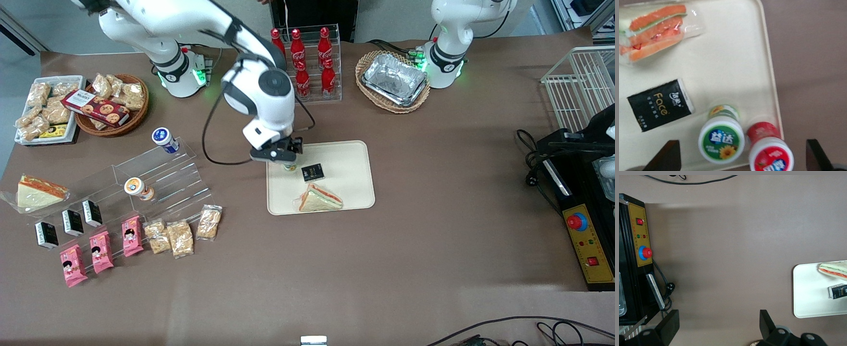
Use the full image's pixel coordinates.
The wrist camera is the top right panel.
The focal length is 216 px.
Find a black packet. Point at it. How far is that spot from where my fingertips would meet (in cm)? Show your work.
Where the fingertips would meet: at (745, 142), depth ≈ 15.5 cm
Black packet: at (661, 104), depth ≈ 29.6 cm
Ahead = object depth - fingertip depth = 29.6 - 15.5 = 14.1 cm
Right of the fingertips ≈ -12.5 cm
Down from the fingertips ≈ -0.2 cm
Total distance = sqrt(ahead^2 + right^2 + down^2) = sqrt(14.1^2 + (-12.5)^2 + (-0.2)^2) = 18.8 cm
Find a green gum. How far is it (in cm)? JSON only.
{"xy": [721, 139], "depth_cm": 25.3}
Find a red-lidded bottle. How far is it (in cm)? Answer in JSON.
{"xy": [770, 159], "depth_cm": 26.5}
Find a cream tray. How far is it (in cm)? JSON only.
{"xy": [745, 23], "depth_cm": 32.8}
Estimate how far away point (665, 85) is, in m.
0.30
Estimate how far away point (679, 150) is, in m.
0.14
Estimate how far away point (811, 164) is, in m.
0.12
